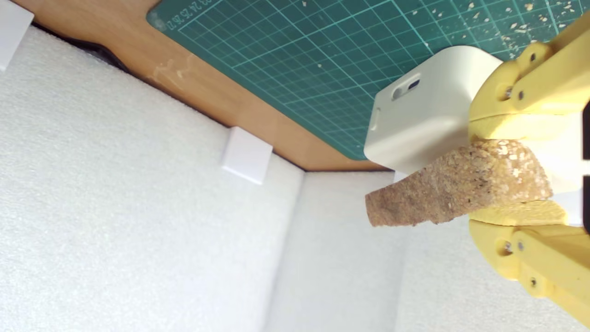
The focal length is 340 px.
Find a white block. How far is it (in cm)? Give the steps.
Location: (246, 155)
Edges: (240, 175), (253, 135)
Size in pixels = √((253 − 240)² + (175 − 135)²) = 42 px
Real size ≈ 6.4 cm
Distance from the camera = focal length × real size ÷ size in pixels = 340 × 6.4 ÷ 42 = 51.8 cm
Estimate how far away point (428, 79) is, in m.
0.243
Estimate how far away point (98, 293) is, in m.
0.381
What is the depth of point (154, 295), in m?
0.419
